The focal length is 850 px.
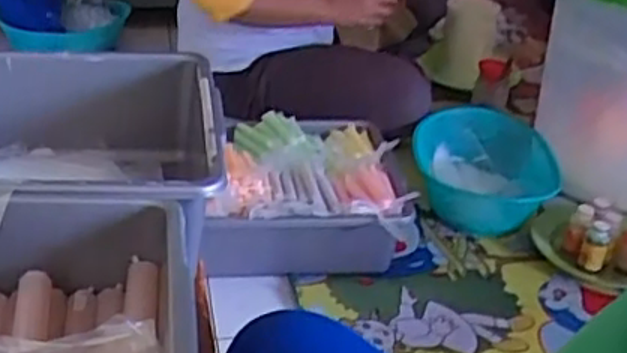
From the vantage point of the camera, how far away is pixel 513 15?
236.9cm

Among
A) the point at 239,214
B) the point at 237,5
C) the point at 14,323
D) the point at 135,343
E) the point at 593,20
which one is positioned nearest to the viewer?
the point at 135,343

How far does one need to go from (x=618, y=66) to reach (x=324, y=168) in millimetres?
492

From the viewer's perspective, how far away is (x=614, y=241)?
1.350 metres

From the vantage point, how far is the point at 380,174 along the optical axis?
1338mm

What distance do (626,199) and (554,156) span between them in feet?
0.443

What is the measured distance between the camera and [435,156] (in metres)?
1.610

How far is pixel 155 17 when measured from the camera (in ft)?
6.675

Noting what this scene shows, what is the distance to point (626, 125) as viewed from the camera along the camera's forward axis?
1.450 metres

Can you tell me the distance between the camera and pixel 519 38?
7.656 feet

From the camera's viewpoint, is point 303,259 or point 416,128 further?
point 416,128

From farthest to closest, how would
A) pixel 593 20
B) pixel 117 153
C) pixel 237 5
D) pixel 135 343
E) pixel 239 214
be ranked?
pixel 237 5 > pixel 593 20 > pixel 239 214 > pixel 117 153 > pixel 135 343

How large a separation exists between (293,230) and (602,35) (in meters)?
0.615

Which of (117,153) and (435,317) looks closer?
(117,153)

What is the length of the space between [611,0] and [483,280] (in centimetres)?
49.6

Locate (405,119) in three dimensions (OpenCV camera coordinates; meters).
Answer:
(0.178, -0.111, 1.711)

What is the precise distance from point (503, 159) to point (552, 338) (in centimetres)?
47.3

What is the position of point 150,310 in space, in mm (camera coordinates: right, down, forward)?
(-135, 111, 698)

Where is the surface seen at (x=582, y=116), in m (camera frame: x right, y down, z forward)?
(0.438, -0.097, 1.471)

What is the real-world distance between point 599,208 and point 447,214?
0.753 feet

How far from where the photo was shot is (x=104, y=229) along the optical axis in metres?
0.678

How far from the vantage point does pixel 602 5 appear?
144.5 centimetres

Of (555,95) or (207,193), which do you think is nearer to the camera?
(207,193)
